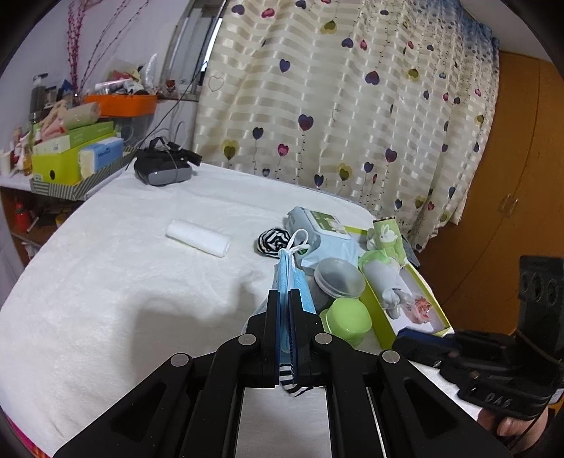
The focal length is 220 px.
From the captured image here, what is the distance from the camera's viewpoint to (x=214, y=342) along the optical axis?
204mm

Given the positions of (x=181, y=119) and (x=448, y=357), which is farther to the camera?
(x=181, y=119)

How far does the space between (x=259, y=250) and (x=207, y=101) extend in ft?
1.733

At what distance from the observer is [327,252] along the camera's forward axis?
0.311m

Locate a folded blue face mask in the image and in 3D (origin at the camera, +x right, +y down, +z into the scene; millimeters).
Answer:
(288, 279), at (5, 26, 142)

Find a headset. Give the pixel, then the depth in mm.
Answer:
(162, 169), 414 mm

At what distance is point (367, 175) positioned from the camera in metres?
0.837

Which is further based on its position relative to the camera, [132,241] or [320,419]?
[132,241]

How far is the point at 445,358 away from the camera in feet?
0.338

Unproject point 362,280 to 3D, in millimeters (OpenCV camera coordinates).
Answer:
(108, 55, 272)

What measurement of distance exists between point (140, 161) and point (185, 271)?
1.053ft

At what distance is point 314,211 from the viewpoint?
39.3 cm

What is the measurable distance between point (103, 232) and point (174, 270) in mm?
156

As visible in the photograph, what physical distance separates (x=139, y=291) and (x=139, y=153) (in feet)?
1.108

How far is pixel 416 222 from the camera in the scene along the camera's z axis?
1029 mm

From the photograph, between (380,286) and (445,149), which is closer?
(380,286)

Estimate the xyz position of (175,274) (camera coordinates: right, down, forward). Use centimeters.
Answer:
(-13.9, 4.7, 26.0)

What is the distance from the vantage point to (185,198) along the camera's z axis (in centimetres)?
42.1

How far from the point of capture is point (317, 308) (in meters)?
0.267
